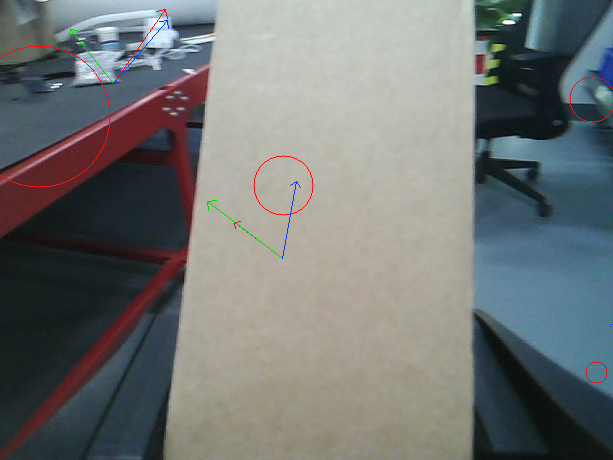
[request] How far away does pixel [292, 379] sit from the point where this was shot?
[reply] Roughly 78mm.
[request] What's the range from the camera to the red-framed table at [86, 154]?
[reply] Roughly 991mm.
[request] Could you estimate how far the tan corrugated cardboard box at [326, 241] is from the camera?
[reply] Roughly 82mm.
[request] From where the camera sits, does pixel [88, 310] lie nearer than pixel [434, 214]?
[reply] No.
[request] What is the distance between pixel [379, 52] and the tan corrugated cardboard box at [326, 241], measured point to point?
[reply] Roughly 37mm.
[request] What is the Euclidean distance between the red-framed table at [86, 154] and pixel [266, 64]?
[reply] Roughly 1011mm.
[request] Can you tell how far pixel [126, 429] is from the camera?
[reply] Roughly 72mm.
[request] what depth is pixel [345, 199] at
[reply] Roughly 83mm.
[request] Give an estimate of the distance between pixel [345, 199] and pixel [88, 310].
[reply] Roughly 1708mm.
